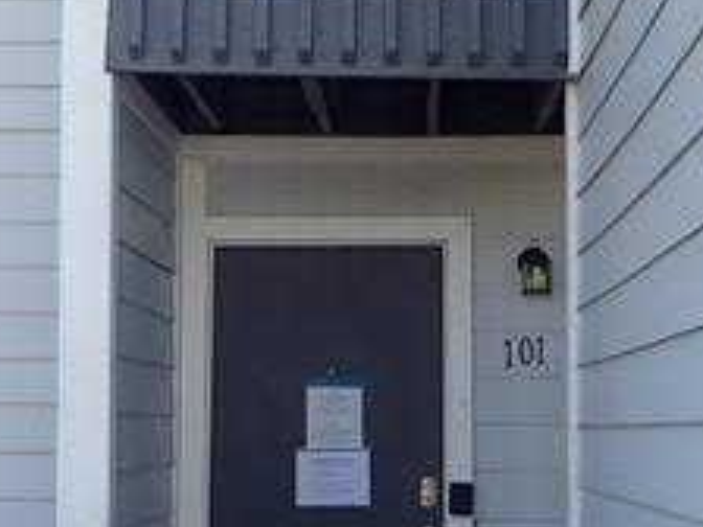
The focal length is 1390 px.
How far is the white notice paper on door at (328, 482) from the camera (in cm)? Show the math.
Opposite edges: (294, 479), (371, 479)
Physical size ≈ 26.2 cm
Apparent size = 371 - 294 = 77 px
Distance = focal length × physical size / apparent size = 1390 × 26.2 / 77 = 473.0 cm
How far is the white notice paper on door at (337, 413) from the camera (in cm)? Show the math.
Opposite edges: (333, 383), (333, 451)
Physical size ≈ 23.1 cm
Apparent size = 451 - 383 = 68 px
Distance = focal length × physical size / apparent size = 1390 × 23.1 / 68 = 472.2 cm
